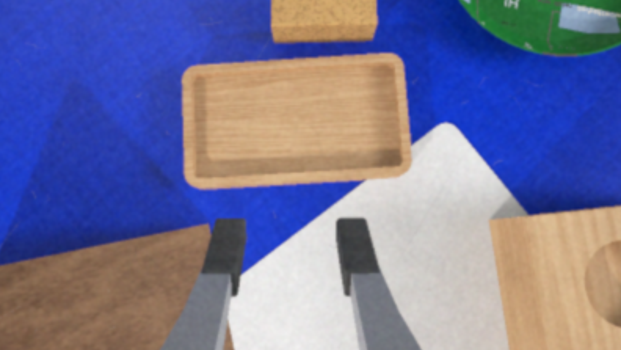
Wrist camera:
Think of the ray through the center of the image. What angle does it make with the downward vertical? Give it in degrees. 7
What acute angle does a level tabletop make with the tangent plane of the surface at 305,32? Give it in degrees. 89
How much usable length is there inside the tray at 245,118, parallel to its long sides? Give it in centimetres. 13.3
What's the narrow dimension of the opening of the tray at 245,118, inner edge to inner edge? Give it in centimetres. 6.9
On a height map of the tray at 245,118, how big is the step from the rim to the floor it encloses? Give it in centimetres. 0.8
